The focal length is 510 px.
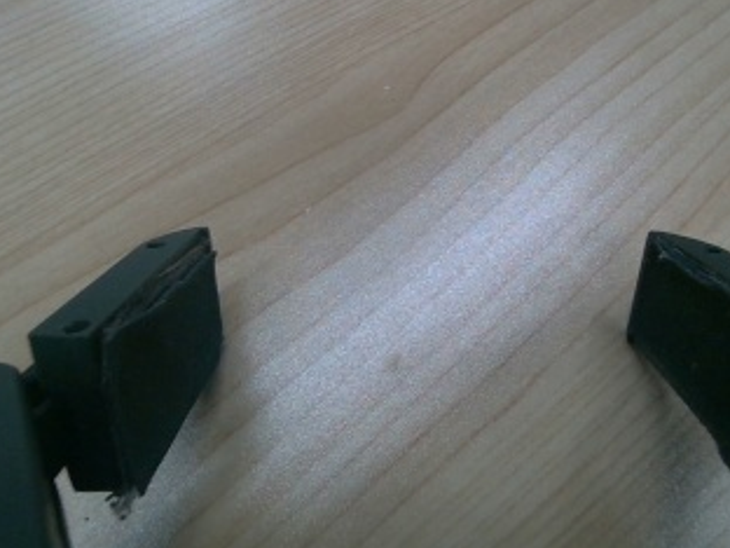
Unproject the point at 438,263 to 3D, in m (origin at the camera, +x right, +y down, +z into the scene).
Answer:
(0.016, -0.002, 0.108)

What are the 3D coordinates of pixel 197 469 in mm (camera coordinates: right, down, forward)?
(-30, 35, 93)

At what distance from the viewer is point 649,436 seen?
9.2 cm

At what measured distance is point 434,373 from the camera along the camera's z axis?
0.10 meters

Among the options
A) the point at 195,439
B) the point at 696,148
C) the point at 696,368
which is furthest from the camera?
the point at 696,148

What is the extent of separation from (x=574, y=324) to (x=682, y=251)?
0.093 ft

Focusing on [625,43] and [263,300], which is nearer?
[263,300]

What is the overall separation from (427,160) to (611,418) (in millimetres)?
68

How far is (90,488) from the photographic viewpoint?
6.7cm

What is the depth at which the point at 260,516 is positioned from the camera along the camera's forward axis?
0.09 m

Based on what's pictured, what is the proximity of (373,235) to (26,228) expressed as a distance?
2.98 inches

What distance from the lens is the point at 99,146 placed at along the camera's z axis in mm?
123

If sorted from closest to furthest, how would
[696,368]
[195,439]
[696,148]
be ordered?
[696,368]
[195,439]
[696,148]

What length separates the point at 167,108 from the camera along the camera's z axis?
0.13 m

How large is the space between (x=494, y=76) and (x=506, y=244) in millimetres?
49

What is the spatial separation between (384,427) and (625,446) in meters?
0.04

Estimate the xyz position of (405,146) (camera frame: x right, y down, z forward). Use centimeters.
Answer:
(1.0, -3.0, 12.0)

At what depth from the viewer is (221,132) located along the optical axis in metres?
0.12

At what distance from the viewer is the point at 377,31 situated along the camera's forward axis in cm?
13.6

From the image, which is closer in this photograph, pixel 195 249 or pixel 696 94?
pixel 195 249

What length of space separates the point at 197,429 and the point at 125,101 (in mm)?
83

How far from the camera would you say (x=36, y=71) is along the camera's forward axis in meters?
0.13

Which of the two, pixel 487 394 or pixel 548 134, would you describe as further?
pixel 548 134
